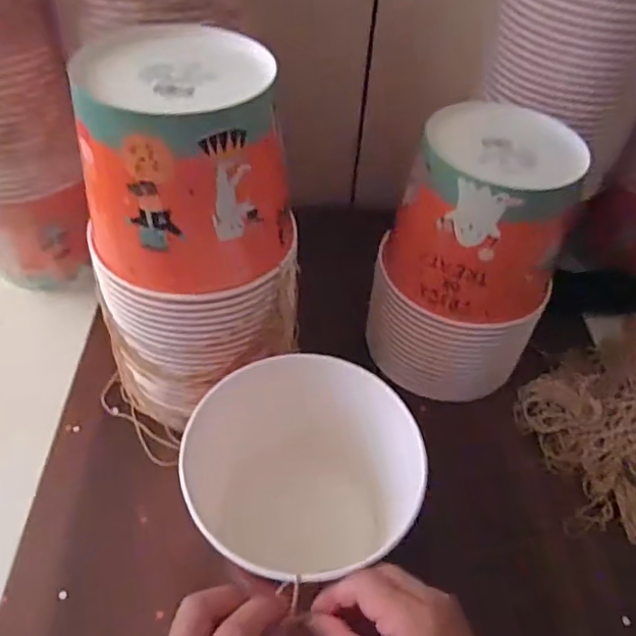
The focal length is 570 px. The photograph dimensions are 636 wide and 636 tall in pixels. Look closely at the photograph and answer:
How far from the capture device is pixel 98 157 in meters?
0.356

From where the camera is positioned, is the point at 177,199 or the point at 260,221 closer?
the point at 177,199

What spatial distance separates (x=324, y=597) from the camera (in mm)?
332

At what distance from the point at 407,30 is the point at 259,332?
0.399m

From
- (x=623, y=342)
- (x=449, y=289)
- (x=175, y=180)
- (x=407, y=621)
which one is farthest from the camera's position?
(x=623, y=342)

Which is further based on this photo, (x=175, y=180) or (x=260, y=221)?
(x=260, y=221)

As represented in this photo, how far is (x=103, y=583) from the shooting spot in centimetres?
44.3

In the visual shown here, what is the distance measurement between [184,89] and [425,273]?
0.242 metres

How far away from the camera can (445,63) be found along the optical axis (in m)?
0.630

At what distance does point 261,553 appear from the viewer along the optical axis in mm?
451

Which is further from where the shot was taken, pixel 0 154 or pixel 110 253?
pixel 0 154

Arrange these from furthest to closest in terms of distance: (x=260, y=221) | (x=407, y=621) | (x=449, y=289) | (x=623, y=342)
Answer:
(x=623, y=342)
(x=449, y=289)
(x=260, y=221)
(x=407, y=621)

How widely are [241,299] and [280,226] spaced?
6.2cm

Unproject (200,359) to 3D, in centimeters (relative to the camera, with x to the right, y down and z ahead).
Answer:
(-9.4, 3.3, 45.6)

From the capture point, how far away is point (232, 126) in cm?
34.4

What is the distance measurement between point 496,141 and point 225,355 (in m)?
0.282

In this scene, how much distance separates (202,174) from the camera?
35.2cm

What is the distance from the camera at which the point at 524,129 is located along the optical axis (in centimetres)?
47.0

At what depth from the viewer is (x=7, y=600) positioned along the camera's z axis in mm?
429

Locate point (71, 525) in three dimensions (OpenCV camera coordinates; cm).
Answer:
(-20.4, 17.2, 47.1)

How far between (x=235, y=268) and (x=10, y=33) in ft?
0.894

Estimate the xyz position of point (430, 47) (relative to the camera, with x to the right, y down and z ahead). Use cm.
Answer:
(12.5, -30.0, 63.0)

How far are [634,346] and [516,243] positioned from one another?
0.264m
